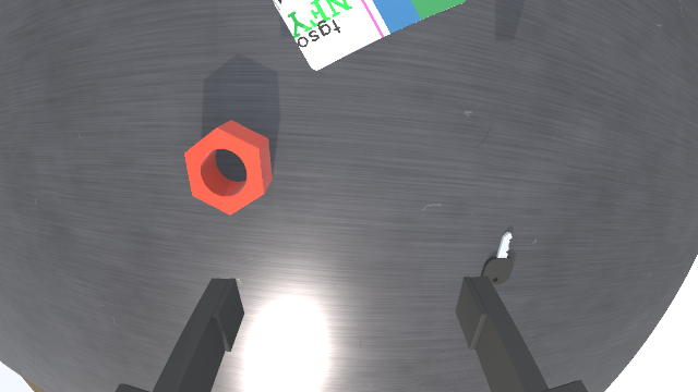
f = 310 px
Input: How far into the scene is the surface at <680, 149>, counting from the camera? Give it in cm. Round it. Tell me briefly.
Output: The estimated depth of the surface at <680, 149> from the camera is 16 cm.
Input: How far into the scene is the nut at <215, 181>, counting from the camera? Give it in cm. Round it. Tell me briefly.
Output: The estimated depth of the nut at <215, 181> from the camera is 15 cm.
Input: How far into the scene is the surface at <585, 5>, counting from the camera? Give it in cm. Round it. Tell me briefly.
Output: The estimated depth of the surface at <585, 5> from the camera is 12 cm.
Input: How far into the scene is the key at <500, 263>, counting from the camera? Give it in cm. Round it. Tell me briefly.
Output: The estimated depth of the key at <500, 263> from the camera is 19 cm.
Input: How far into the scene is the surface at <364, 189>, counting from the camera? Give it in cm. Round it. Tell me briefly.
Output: The estimated depth of the surface at <364, 189> from the camera is 17 cm.
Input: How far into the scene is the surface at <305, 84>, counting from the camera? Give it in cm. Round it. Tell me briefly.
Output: The estimated depth of the surface at <305, 84> from the camera is 15 cm.
